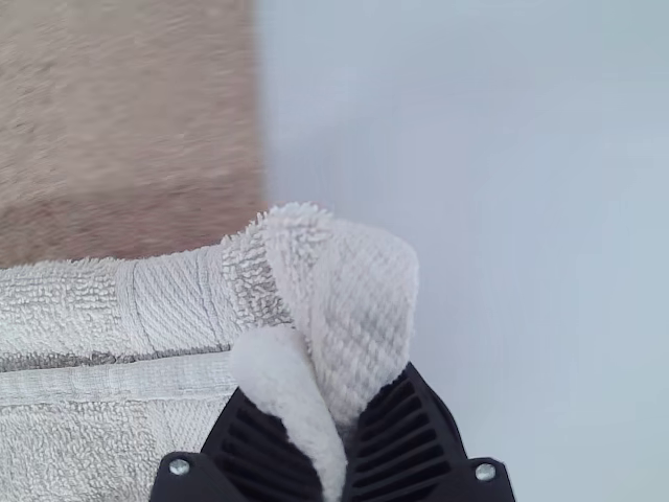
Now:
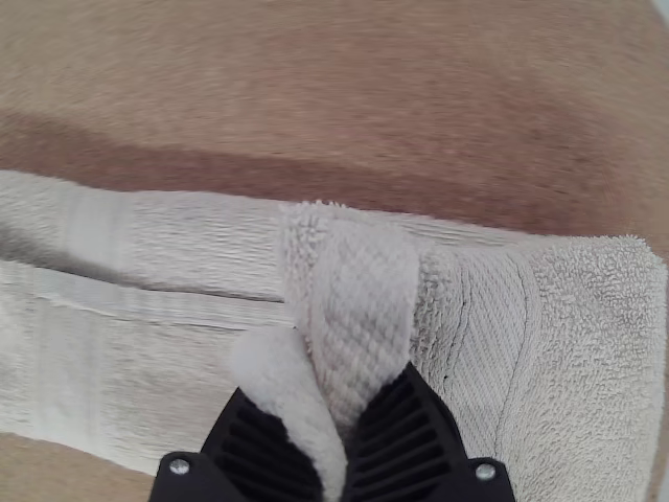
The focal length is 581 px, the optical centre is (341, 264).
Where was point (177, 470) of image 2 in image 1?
on the gripper
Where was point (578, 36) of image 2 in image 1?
out of view
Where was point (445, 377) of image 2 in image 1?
out of view
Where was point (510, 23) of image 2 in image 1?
out of view
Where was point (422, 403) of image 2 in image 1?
on the gripper
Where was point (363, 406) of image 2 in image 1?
moved
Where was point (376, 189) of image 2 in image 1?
out of view
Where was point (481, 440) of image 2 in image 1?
out of view
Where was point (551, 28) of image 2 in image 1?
out of view
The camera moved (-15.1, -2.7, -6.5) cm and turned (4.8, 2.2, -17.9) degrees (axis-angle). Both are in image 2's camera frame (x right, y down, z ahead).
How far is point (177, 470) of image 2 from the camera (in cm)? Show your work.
In image 1: it moves with the camera, so can't triangulate
Depth by eye ≈ 9.3 cm
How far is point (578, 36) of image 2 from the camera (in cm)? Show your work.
In image 1: out of view, so can't triangulate
Depth by eye ≈ 19.9 cm
